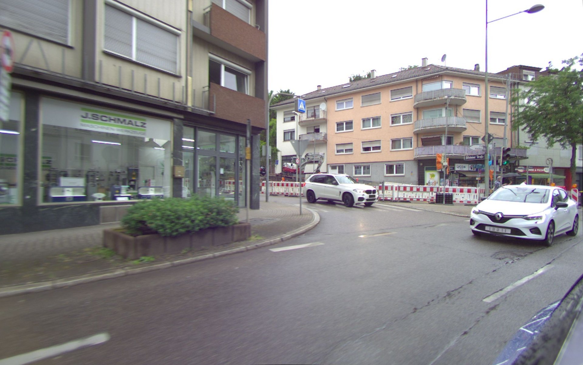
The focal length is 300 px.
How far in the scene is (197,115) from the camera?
35.9 feet

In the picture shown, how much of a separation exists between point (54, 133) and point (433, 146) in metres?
30.5

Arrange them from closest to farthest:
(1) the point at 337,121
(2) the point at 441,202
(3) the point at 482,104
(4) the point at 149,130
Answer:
(4) the point at 149,130, (2) the point at 441,202, (3) the point at 482,104, (1) the point at 337,121

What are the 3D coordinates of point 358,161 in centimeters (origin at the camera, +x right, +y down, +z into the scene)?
(874, -201, 3718)

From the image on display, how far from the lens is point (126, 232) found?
562 centimetres

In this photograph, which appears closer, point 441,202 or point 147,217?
point 147,217

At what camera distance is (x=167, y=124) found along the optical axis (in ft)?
34.0

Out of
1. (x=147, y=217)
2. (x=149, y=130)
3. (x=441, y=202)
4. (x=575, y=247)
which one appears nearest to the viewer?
(x=147, y=217)

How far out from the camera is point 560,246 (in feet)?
23.0

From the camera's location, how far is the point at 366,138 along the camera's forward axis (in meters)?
36.5

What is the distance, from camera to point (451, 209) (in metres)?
14.6

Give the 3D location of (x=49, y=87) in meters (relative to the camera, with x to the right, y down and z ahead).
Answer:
(-5.86, -2.17, 7.43)

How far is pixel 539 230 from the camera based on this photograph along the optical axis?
7.15 m

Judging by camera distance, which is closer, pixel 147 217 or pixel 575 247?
pixel 147 217

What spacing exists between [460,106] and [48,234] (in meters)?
35.2

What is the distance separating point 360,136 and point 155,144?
27392mm

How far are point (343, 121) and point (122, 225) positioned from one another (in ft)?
117

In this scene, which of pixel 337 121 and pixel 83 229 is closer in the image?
pixel 83 229

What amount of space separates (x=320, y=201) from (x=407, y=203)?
5111mm

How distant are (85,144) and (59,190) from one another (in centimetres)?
468

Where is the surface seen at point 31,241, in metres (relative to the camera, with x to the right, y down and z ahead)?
(-5.45, 1.27, 6.41)

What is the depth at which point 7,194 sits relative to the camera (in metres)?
7.22

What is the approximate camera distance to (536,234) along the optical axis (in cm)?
712
